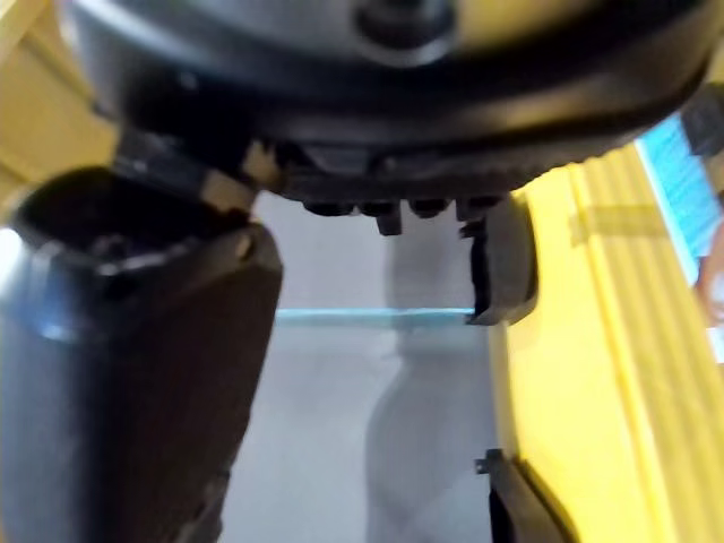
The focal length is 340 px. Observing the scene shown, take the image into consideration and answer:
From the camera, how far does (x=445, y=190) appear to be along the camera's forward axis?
6.7cm

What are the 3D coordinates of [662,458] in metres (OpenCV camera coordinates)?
(0.118, 0.072, 0.136)

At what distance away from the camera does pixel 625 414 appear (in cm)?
15.6

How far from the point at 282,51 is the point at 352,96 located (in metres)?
0.011

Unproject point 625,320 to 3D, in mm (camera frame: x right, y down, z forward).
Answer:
(117, 19, 157)

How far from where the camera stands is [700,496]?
5.02 inches

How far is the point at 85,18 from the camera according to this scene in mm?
43

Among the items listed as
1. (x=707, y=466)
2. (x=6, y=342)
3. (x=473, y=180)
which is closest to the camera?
(x=6, y=342)

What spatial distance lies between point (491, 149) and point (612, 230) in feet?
0.516

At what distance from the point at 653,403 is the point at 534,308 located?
0.154m

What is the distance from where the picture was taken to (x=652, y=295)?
15.6 cm

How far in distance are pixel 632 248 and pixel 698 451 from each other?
0.089 m

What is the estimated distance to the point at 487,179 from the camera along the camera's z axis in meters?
0.063

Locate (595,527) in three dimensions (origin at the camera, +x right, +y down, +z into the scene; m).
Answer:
(0.124, 0.137, 0.186)

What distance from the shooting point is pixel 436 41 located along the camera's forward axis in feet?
0.150

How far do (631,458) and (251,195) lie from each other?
0.190 meters

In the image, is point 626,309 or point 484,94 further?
point 626,309

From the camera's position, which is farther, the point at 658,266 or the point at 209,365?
the point at 658,266

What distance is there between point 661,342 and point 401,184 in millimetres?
154

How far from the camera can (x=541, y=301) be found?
0.275 meters

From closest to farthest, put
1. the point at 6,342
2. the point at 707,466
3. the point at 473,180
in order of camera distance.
the point at 6,342
the point at 473,180
the point at 707,466

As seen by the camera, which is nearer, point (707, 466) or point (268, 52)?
point (268, 52)

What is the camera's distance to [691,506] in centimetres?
12.7
